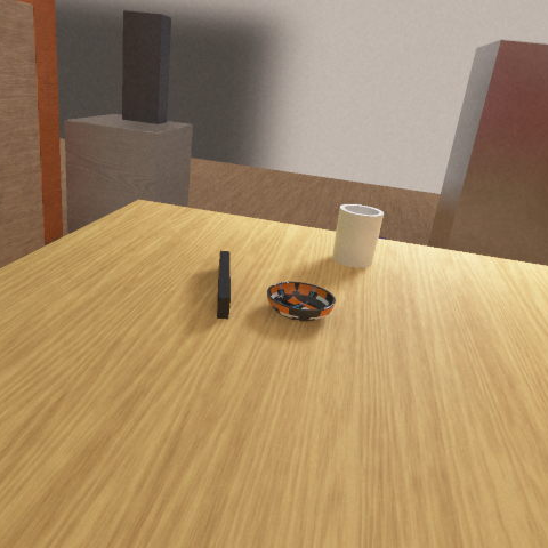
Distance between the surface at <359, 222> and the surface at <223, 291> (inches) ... 8.5
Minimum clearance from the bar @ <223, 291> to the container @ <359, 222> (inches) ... 5.6
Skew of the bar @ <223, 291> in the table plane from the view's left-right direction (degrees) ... 85
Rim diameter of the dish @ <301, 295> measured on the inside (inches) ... 2.4
